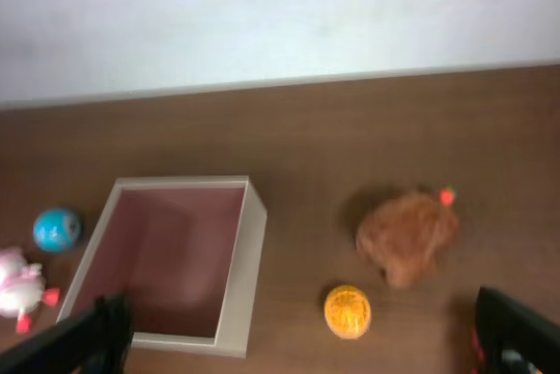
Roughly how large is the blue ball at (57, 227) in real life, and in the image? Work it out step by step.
Actual size ≈ 6.4 cm
Opposite edges: (57, 209), (57, 251)
Apparent size = 251 - 209 = 42 px
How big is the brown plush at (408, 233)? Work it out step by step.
Actual size ≈ 9.9 cm
Opposite edges: (377, 264), (440, 202)
Apparent size = √((440 - 377)² + (264 - 202)²) = 88 px
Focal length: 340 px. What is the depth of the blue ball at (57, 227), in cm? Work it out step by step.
Distance from the camera = focal length · actual size / apparent size = 340 · 6.4 / 42 = 51.8 cm
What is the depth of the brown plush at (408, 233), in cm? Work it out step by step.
Distance from the camera = focal length · actual size / apparent size = 340 · 9.9 / 88 = 38.2 cm
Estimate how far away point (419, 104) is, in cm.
56.1
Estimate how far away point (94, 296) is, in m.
0.427
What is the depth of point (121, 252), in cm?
46.9
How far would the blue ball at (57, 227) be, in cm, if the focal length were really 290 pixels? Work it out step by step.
Distance from the camera = focal length · actual size / apparent size = 290 · 6.4 / 42 = 44.2 cm
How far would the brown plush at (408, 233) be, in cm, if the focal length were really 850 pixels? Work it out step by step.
Distance from the camera = focal length · actual size / apparent size = 850 · 9.9 / 88 = 95.6 cm
